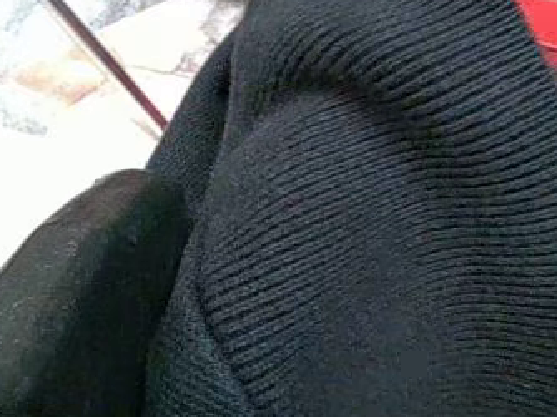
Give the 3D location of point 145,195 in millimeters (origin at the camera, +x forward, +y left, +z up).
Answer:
(88, 16, 2)

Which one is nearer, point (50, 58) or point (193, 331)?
point (193, 331)

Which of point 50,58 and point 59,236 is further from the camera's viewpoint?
point 50,58

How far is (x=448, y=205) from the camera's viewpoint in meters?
0.078

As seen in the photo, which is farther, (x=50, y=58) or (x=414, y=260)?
(x=50, y=58)

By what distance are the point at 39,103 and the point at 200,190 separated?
41.35 inches

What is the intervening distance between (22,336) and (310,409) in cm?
3.4

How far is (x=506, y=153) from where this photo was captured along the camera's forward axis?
76 mm

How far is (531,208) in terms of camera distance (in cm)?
7.6

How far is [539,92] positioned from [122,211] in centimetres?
5.2

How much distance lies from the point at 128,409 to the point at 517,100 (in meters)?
0.057

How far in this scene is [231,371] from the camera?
0.078 meters

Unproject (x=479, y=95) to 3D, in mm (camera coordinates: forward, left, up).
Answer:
(75, -23, 13)

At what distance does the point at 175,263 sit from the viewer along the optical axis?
3.58 inches

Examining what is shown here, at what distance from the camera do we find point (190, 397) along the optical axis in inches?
3.13

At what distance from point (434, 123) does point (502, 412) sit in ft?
0.124

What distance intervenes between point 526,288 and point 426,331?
0.044 ft

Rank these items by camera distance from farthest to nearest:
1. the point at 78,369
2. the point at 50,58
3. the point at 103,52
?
the point at 50,58 > the point at 103,52 > the point at 78,369

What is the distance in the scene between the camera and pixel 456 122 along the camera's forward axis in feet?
0.248

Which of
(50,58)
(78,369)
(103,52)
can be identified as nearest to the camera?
(78,369)

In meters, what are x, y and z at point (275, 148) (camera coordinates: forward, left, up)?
(0.087, 0.000, 0.008)

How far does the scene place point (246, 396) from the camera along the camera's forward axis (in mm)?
78

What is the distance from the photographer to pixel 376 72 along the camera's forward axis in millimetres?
80
